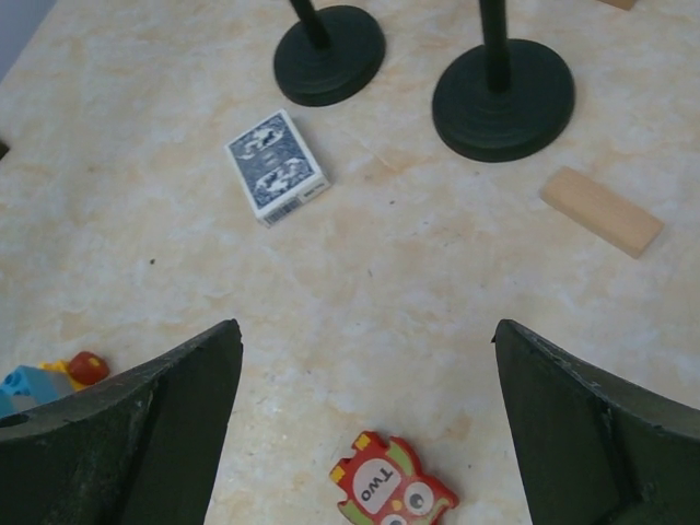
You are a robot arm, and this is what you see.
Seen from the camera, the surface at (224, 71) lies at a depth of 49.6 cm.
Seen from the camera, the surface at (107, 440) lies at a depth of 7.7 cm.
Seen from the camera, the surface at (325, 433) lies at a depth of 32.2 cm.
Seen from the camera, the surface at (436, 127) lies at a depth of 37.4 cm.
